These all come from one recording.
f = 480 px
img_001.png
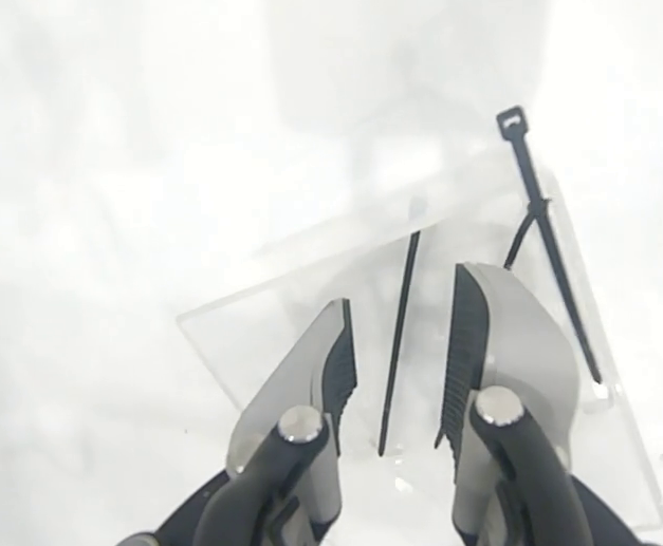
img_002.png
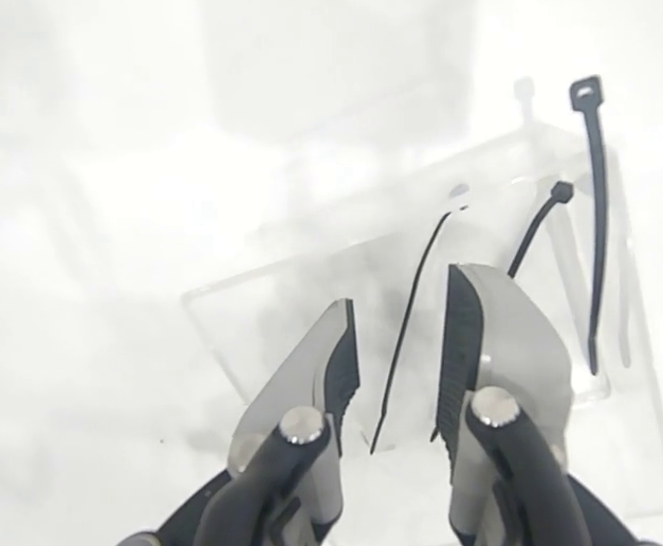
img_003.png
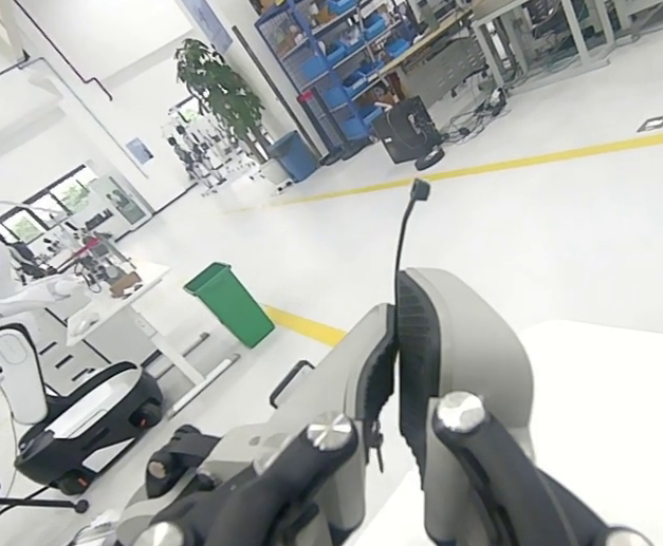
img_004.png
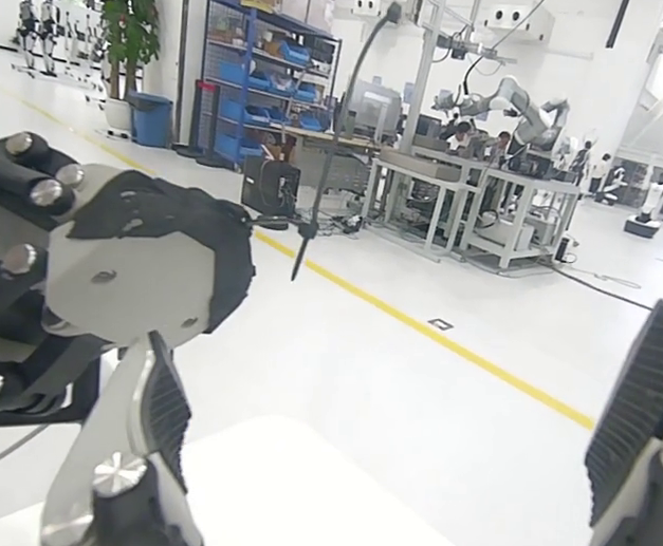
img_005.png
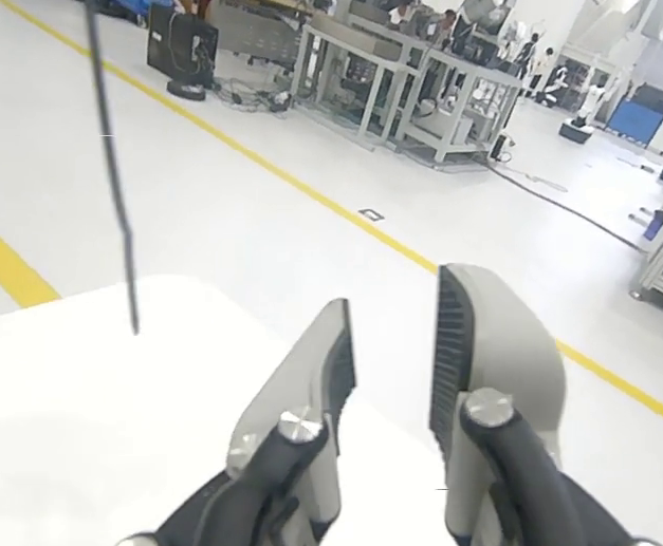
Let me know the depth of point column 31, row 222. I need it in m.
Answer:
Approximately 1.743 meters
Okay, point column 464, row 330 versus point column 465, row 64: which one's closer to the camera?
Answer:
Point column 464, row 330
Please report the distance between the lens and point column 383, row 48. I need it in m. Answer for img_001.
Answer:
Approximately 0.120 meters
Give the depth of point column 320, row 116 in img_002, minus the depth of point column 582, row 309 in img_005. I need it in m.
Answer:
-2.226 meters
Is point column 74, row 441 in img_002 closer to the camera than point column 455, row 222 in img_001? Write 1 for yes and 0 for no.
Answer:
0
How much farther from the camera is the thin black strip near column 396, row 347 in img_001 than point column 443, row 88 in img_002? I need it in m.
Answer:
0.035 meters
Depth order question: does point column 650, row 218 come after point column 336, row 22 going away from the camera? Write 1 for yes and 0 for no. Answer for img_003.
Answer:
0
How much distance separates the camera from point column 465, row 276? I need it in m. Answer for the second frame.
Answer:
Approximately 0.106 meters
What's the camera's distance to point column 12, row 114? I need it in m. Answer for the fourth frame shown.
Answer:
Approximately 4.575 meters
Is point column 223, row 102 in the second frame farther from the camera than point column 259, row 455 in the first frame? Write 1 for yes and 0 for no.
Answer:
1
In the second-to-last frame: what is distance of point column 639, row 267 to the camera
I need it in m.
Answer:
Approximately 4.824 meters
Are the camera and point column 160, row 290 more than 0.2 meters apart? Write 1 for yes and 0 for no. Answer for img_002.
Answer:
0
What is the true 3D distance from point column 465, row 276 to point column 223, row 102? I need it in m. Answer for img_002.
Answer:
Approximately 0.080 meters
